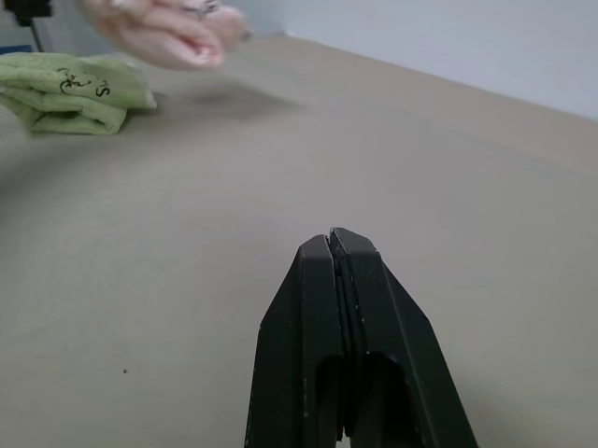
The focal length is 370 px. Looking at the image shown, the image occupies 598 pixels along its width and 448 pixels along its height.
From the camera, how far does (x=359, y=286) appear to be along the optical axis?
6.8 centimetres

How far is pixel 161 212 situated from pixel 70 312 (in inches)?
3.92

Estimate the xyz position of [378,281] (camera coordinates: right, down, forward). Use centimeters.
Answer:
(1.5, 1.1, 6.9)

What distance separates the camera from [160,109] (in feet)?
1.51

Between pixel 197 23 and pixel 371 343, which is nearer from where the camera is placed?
pixel 371 343

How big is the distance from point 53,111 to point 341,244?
438 mm

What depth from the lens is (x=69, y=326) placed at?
193mm

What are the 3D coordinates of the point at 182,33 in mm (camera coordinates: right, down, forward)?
(-113, -186, 364)

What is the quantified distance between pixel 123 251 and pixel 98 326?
0.06 m

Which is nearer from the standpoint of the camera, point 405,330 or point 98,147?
point 405,330

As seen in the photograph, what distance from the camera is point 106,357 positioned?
0.18 meters

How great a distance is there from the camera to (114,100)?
0.40 m

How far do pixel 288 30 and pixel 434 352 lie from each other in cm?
94.2

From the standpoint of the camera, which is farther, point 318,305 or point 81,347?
point 81,347

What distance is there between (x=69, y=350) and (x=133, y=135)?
0.28m

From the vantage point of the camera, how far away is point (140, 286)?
8.43 inches

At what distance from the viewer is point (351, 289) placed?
0.226 ft

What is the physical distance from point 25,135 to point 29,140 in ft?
0.05

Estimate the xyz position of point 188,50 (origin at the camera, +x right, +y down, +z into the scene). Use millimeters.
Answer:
(-110, -173, 374)

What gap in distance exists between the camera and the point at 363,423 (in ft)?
0.21

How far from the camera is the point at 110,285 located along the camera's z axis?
0.705 feet

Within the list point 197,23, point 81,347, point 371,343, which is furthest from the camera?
point 197,23

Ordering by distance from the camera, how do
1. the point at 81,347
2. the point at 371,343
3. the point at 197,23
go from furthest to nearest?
1. the point at 197,23
2. the point at 81,347
3. the point at 371,343
